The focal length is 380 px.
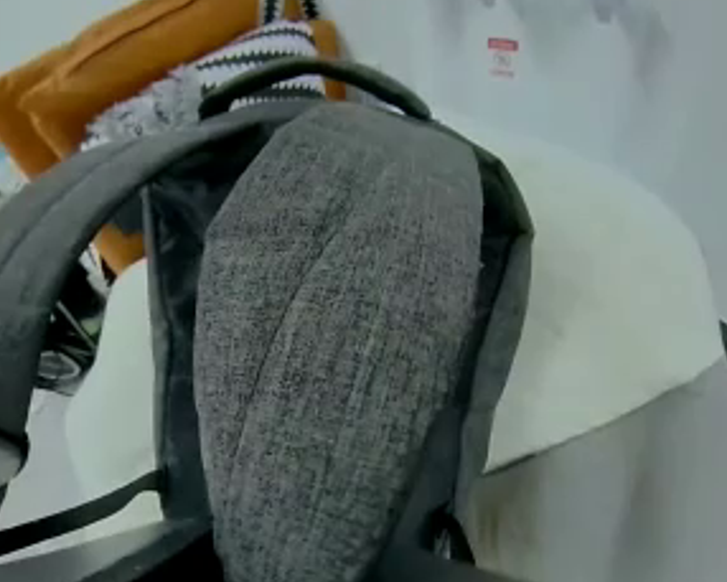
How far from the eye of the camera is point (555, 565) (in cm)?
30.7

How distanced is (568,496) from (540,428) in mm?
69

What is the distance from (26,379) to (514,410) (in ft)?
1.298

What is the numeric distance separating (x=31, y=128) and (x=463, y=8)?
2.478ft

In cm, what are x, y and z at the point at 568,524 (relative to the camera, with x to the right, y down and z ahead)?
(20.1, 20.3, 32.2)

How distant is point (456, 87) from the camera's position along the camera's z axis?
45.5 centimetres

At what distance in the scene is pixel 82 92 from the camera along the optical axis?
458mm

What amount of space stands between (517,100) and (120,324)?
24.24 inches

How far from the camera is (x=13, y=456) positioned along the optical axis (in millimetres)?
102

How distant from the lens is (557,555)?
31.1cm

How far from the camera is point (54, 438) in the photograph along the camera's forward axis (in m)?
0.691

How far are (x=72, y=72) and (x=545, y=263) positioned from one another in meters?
0.677

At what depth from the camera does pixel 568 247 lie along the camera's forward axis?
349 millimetres

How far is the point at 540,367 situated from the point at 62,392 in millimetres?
1022

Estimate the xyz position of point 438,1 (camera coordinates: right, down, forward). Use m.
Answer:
(0.098, -0.307, 0.383)

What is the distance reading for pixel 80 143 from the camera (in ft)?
1.639

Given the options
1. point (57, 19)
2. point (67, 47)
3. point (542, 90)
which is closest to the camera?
point (542, 90)

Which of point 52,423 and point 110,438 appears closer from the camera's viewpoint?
point 110,438

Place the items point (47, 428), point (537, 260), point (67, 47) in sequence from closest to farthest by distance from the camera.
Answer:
point (537, 260)
point (67, 47)
point (47, 428)

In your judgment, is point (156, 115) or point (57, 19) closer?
point (156, 115)

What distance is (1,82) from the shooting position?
1.470ft

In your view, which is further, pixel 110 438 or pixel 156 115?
pixel 156 115

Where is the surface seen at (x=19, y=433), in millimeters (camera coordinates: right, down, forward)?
(-138, 59, 109)
